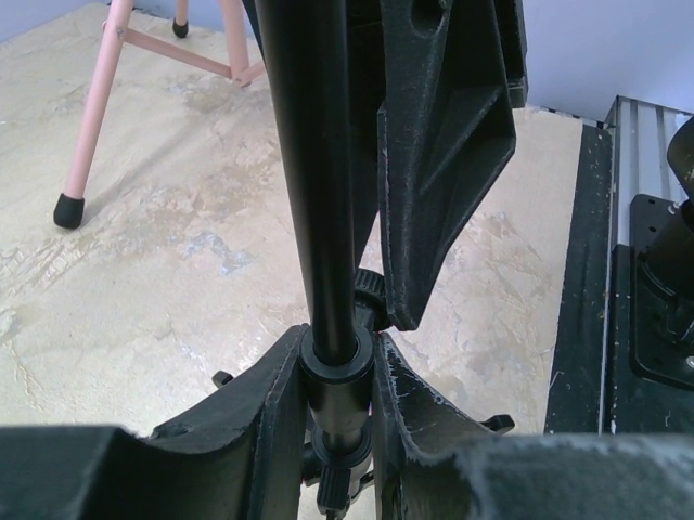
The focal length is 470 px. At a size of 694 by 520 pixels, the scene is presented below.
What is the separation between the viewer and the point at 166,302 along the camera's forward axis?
0.342 metres

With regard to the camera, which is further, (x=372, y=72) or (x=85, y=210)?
(x=85, y=210)

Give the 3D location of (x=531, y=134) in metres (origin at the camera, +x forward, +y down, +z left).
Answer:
(0.509, -0.138, -0.205)

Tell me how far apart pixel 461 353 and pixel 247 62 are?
34.7 centimetres

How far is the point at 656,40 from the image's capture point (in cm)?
50.4

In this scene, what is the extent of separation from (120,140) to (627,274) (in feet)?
1.578

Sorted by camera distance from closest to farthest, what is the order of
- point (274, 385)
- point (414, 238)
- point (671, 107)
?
point (274, 385)
point (414, 238)
point (671, 107)

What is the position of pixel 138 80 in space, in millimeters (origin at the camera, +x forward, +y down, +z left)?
(546, -207, 241)

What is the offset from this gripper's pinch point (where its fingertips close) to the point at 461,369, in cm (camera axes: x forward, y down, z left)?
(16.6, 4.9, -7.9)

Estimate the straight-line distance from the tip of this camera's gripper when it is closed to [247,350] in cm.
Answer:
18.6

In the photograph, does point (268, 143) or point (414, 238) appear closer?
point (414, 238)

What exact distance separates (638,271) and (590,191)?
0.114m

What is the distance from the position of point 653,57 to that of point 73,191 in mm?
610

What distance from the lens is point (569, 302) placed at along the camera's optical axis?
357 mm

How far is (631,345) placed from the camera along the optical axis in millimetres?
324

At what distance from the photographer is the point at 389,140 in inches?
4.68

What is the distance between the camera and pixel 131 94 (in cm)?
52.7

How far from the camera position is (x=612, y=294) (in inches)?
14.20

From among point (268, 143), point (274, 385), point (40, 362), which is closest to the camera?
point (274, 385)

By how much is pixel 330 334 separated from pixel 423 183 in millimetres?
52

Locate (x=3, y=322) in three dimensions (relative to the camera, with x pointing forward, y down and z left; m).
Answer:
(0.326, 0.043, 0.235)

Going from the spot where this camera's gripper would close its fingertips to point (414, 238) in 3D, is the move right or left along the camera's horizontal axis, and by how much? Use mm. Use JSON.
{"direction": "right", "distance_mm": 20}

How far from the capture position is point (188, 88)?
54.2cm

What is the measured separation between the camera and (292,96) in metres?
0.062

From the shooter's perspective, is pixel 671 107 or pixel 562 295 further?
pixel 671 107

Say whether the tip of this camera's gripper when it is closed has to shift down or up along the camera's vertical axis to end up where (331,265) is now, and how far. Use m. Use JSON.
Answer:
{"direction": "up", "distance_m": 0.024}

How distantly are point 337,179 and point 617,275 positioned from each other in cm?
36.8
